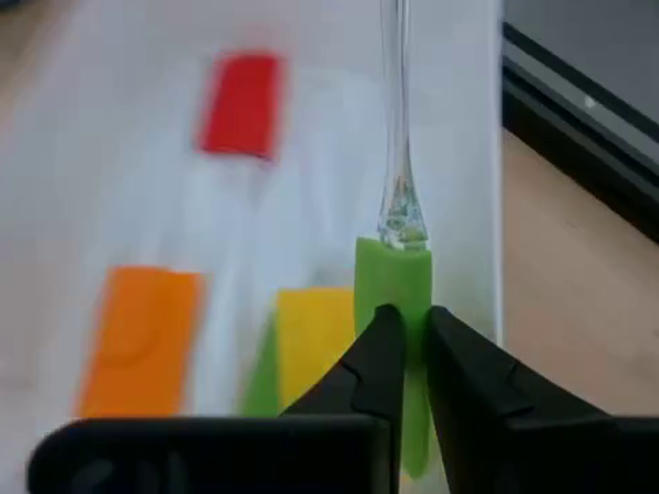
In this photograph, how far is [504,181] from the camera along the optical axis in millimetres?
203

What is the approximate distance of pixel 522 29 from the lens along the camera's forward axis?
1.490 m

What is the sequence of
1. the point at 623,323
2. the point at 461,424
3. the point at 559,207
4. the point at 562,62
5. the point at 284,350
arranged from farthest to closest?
the point at 562,62
the point at 559,207
the point at 623,323
the point at 284,350
the point at 461,424

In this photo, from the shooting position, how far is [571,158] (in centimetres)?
20.5

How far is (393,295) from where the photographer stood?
4.07 inches

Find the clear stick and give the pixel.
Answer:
(397, 137)

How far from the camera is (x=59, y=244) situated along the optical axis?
0.619 feet

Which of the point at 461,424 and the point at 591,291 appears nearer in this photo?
the point at 461,424

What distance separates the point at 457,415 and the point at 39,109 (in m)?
0.232

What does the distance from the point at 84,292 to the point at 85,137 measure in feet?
0.246

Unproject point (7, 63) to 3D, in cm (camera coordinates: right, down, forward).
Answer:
(-15.7, -9.0, 23.0)

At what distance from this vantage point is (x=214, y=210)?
0.634ft

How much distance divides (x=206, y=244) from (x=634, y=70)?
68.59 inches

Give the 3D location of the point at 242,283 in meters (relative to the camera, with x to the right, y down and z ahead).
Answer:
(-0.034, 0.014, 0.179)

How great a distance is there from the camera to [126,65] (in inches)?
8.98

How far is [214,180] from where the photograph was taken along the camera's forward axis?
0.655ft

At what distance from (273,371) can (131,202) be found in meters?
0.097

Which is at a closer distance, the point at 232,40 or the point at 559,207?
the point at 559,207
